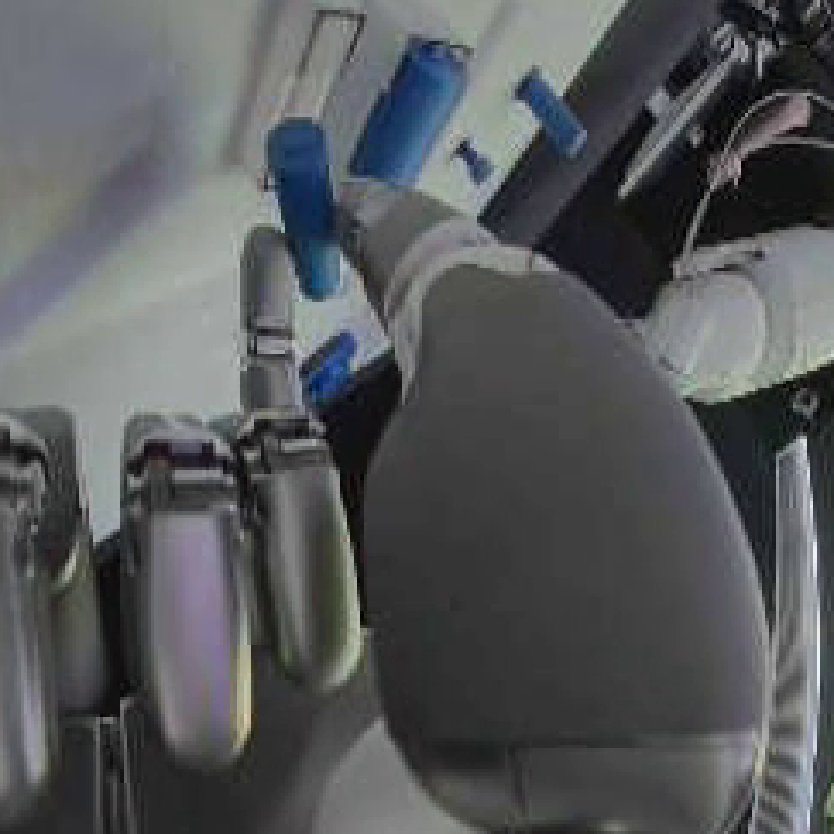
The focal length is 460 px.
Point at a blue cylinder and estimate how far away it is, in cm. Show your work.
Position in the image: (427, 87)
Opposite edges: (378, 98), (440, 129)
Size in pixels = √((440 − 378)² + (129 − 98)²) = 69 px
Physical size ≈ 2.2 cm
Depth = focal length × physical size ÷ size in pixels = 460 × 2.2 ÷ 69 = 14.7 cm
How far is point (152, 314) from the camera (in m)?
0.170
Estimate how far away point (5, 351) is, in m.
0.126
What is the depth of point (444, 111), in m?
0.145
